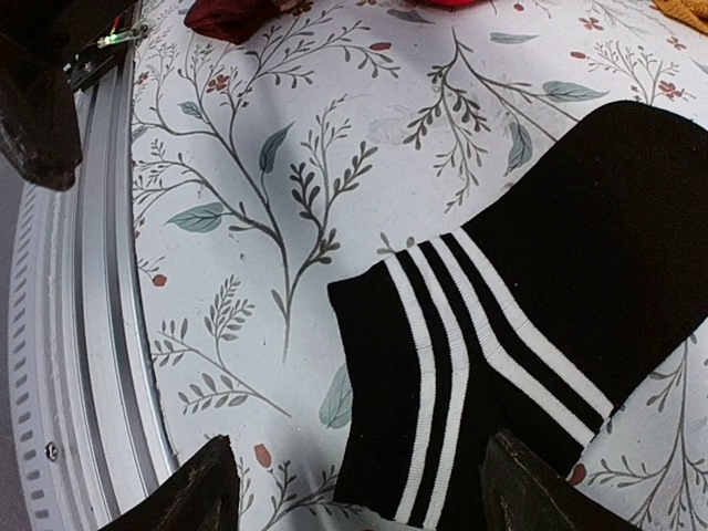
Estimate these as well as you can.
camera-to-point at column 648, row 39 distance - 13.7 cm.
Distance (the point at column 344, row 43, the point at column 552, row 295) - 16.2 cm.
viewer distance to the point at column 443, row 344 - 11.0 cm.
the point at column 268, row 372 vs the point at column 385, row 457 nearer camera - The point at column 385, row 457.
